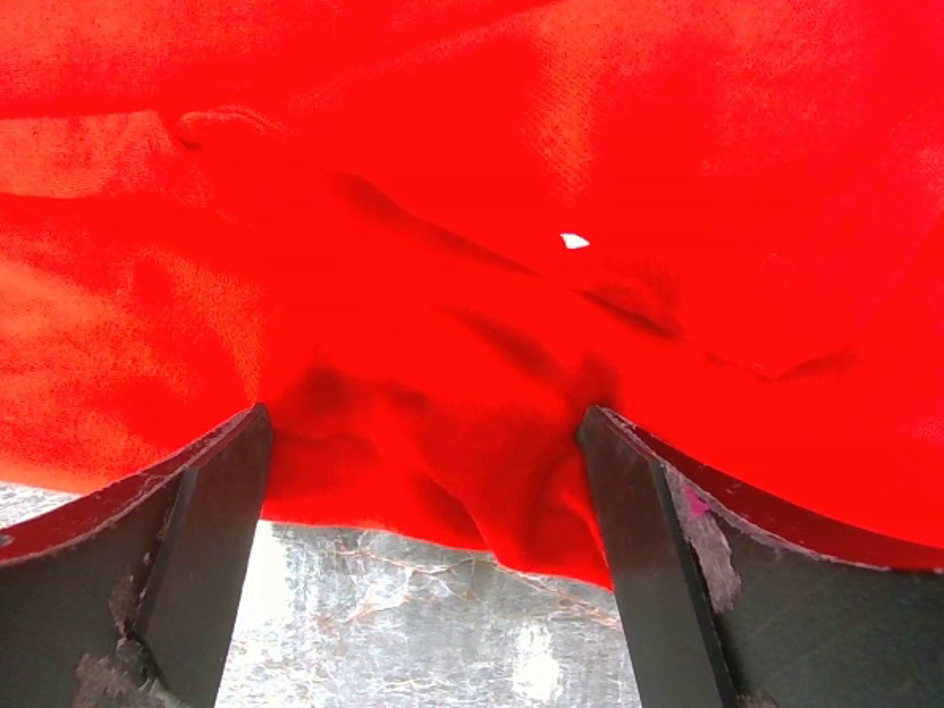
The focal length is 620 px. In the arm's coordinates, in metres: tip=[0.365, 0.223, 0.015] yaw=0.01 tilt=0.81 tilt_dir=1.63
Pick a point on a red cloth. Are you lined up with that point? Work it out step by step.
Red cloth: at (287, 182)
Going straight down, the gripper lands at: (426, 425)
Offset right in the image ≈ -0.031 m
Offset up in the image ≈ 0.057 m
Image right, in the arm's axes = (cos(yaw), sin(yaw)) = (cos(0.01), sin(0.01)) = (1.000, 0.010)
Image up, in the arm's axes = (-sin(yaw), cos(yaw)) = (-0.010, 1.000)
Move = offset right × image right + offset up × image up = -0.031 × (1.000, 0.010) + 0.057 × (-0.010, 1.000) = (-0.032, 0.057) m
Target = tip + move = (0.365, 0.223) + (-0.032, 0.057) = (0.333, 0.280) m
Length of the move = √((-0.032)² + 0.057²) = 0.065 m
Lined up (within 0.02 m)? 0.065 ≥ 0.02, so no
